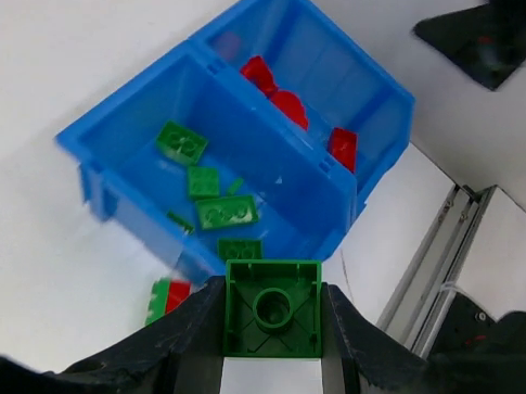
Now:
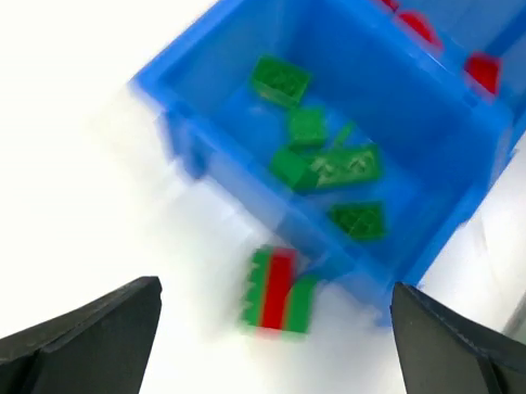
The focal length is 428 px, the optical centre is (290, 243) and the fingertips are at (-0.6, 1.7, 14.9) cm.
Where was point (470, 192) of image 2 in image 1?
[330, 235]
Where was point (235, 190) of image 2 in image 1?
[139, 231]
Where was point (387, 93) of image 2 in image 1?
[265, 158]
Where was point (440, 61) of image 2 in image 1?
[304, 136]
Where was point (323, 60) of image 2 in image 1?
[217, 129]
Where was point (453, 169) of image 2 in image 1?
[318, 217]
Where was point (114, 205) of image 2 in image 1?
[27, 242]
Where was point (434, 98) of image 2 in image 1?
[299, 163]
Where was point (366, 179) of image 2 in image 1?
[248, 223]
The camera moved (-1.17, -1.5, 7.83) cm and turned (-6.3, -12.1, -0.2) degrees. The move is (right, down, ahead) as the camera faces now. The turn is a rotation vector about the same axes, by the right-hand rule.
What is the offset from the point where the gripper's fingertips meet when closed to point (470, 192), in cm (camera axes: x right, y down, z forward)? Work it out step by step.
Match in image 1: (330, 235)
Lens distortion: small
Without the rotation = (330, 235) rotated by (6.3, 12.1, 0.2) degrees = (425, 186)
Parallax in x = 425 − 470 = -45 px
Pixels from centre = 425 − 290 = 135 px
Depth = (focal length × move right − pixels from centre × move ahead) ÷ parallax = (428 × (-1.17) − 135 × 7.83) ÷ (-45) = (-500.76 − 1057.05) ÷ (-45) = -1557.81 ÷ (-45) = 34.6 cm
Right of the camera = (x − centre x) × depth ÷ focal length = (470 − 290) × 34.6 ÷ 428 = 14.6 cm
Down from the camera = (y − centre y) × depth ÷ focal length = (192 − 243) × 34.6 ÷ 428 = -4.1 cm
Offset = (right, down, depth) − fingertips = (14.6, -4.1, 34.6) − (-0.6, 1.7, 14.9) = (15.2, -5.8, 19.7) cm
Between the fingers? no
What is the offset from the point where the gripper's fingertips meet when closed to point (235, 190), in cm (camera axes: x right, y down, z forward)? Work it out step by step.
Match in image 1: (139, 231)
Lens distortion: small
Without the rotation = (139, 231) rotated by (6.3, 12.1, 0.2) degrees = (234, 185)
Parallax in y = 185 − 190 = -5 px, too small to triangulate
Depth by eye ≈ 34.1 cm
Right of the camera = (x − centre x) × depth ÷ focal length = (235 − 290) × 34.1 ÷ 428 = -4.4 cm
Down from the camera = (y − centre y) × depth ÷ focal length = (190 − 243) × 34.1 ÷ 428 = -4.2 cm
Offset = (right, down, depth) − fingertips = (-4.4, -4.2, 34.1) − (-0.6, 1.7, 14.9) = (-3.8, -5.9, 19.2) cm
Between the fingers? no
